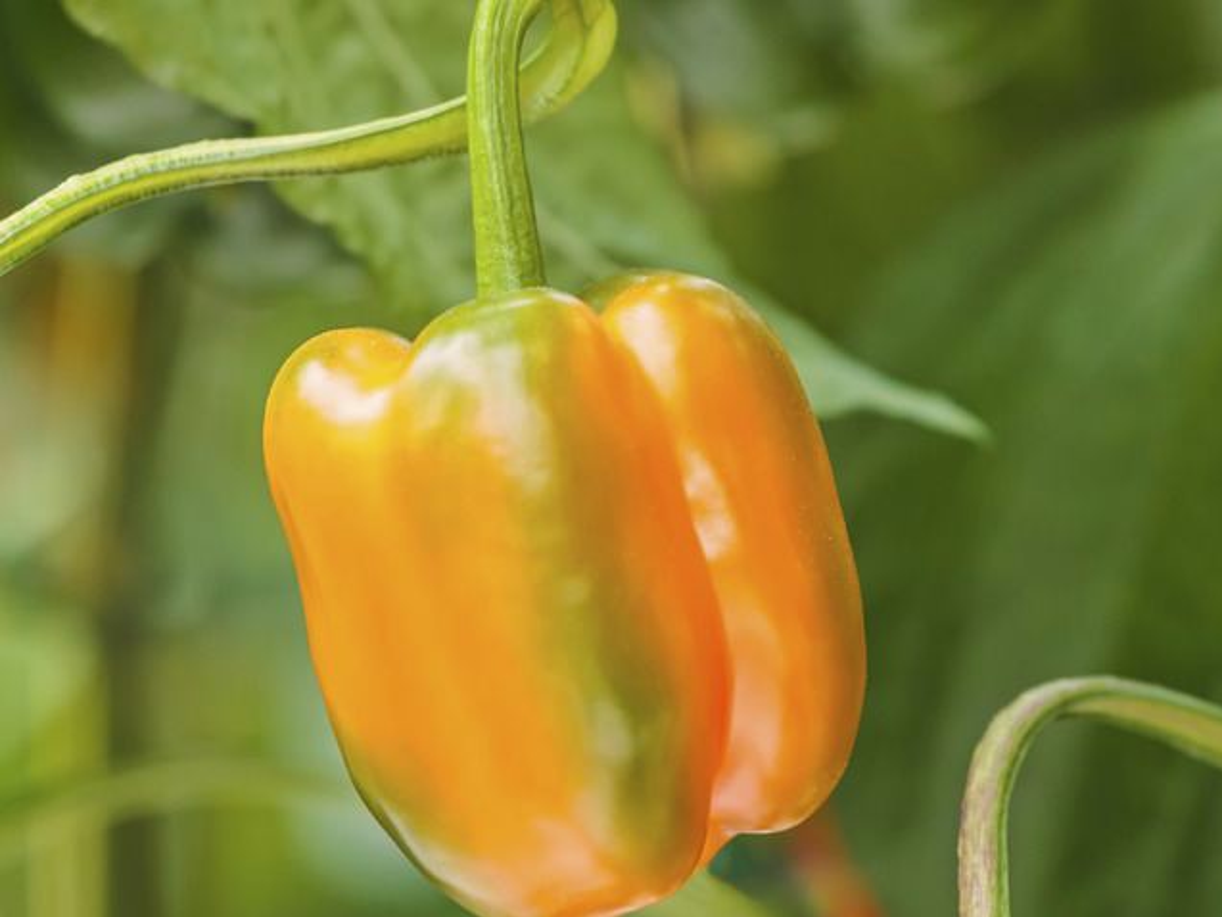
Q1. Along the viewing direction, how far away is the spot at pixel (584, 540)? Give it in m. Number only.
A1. 0.33

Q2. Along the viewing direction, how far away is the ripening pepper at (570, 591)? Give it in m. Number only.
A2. 0.32

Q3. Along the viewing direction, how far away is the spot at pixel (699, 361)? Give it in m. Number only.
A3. 0.35

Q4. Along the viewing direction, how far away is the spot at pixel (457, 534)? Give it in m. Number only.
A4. 0.32

